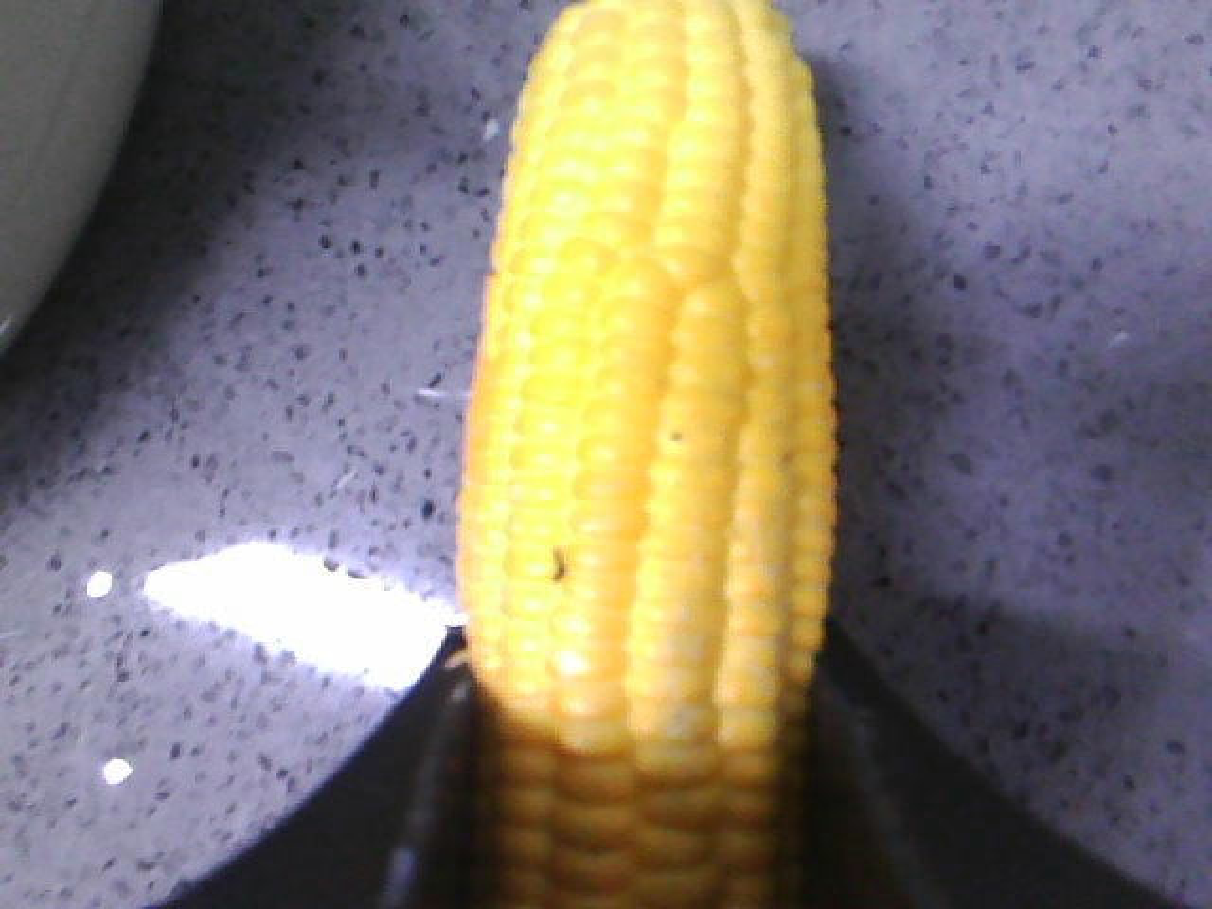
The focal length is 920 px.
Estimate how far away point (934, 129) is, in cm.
14.6
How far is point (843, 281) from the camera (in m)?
0.145
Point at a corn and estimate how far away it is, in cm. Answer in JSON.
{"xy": [646, 525], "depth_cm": 9.7}
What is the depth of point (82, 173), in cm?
14.1
